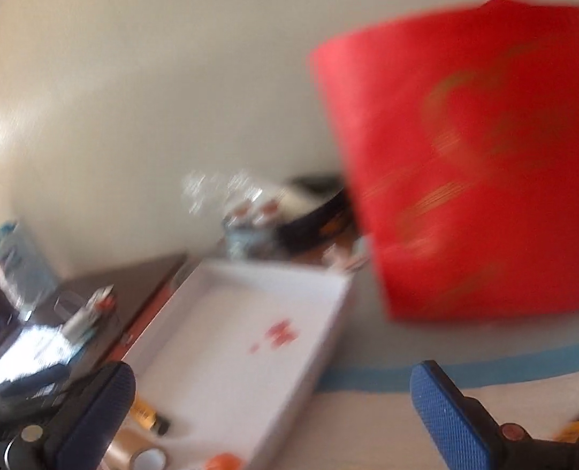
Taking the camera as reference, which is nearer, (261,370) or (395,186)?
(395,186)

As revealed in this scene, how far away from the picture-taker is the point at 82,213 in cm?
110.1

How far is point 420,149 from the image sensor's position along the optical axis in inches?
8.91

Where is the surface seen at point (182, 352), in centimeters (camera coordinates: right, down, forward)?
(-14.2, 15.4, 40.1)

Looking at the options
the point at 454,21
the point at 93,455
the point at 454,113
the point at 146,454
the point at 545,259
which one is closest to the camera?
the point at 93,455

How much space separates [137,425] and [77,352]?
20.18 inches

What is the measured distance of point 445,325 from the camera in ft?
1.058

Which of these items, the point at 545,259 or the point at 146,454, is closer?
the point at 545,259

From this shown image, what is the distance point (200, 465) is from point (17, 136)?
145.3cm

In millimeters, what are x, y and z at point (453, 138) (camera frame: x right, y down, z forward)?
(115, -70, 206)

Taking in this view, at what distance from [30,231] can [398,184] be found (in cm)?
173.9

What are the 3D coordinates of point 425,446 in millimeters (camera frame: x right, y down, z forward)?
(116, 171, 214)

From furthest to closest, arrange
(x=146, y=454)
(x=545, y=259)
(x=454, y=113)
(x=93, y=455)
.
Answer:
(x=146, y=454), (x=545, y=259), (x=454, y=113), (x=93, y=455)

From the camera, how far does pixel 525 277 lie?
23.6cm

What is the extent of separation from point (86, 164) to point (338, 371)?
1.062 m

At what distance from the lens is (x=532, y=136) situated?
176 mm

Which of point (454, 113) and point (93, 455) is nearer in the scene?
point (93, 455)

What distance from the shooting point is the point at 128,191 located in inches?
38.30

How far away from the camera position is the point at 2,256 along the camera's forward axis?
1.149 meters

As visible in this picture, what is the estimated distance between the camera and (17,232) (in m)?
1.249

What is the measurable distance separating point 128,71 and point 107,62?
0.305 ft

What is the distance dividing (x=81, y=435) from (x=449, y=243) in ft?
0.903

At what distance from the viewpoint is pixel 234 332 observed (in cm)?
39.7
